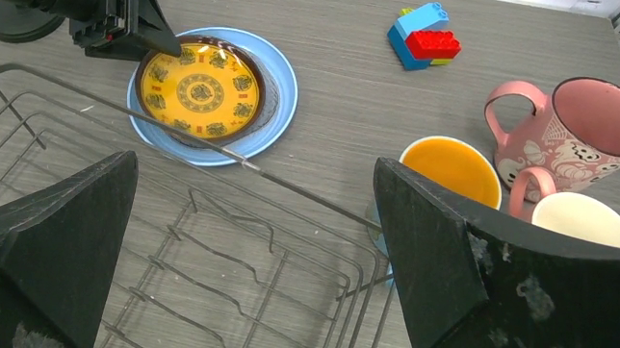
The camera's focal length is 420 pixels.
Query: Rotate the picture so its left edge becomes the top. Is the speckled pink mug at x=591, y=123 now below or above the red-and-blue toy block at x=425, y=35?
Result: below
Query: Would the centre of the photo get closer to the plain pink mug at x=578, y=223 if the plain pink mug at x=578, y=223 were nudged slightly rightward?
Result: no
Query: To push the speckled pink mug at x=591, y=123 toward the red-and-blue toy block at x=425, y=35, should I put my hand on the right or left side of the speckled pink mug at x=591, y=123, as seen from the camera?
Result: right
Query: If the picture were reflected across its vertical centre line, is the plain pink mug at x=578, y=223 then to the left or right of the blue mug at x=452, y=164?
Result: left
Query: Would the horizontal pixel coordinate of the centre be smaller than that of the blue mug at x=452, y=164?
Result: yes
